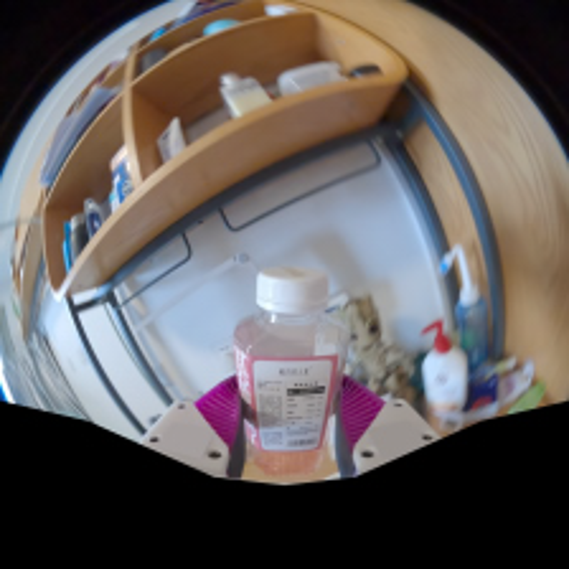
(1) Depth of the surface at [250, 471] from the viewer, in centimetres?
Solution: 32.8
(2) From the camera, how far is the surface at [130, 181], in centimetres?
Solution: 24.6
(3) Find the depth of the surface at [113, 247]. I need it in centimetres.
Solution: 28.3
